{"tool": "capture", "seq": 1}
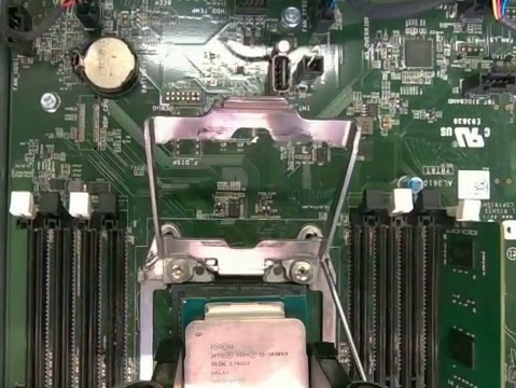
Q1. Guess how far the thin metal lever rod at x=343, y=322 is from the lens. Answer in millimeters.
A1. Around 169 millimetres

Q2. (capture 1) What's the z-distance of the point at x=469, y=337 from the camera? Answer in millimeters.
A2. Around 155 millimetres

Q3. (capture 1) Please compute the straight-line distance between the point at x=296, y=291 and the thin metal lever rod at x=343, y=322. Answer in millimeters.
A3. Around 24 millimetres

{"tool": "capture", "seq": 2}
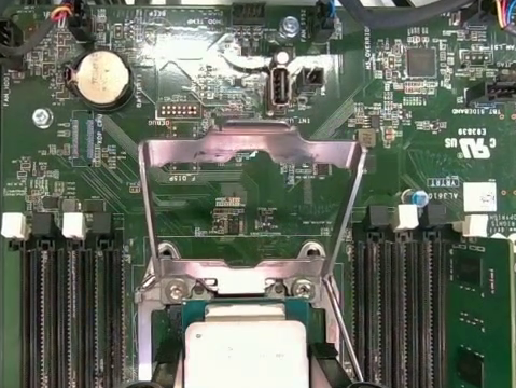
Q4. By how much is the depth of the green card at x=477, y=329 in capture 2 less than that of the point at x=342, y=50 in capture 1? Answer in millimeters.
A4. 23 millimetres

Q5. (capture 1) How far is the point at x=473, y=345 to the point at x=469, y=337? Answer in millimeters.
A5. Around 3 millimetres

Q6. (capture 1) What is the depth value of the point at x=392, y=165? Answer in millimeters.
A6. Around 175 millimetres

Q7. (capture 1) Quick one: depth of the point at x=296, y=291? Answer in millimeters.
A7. Around 162 millimetres

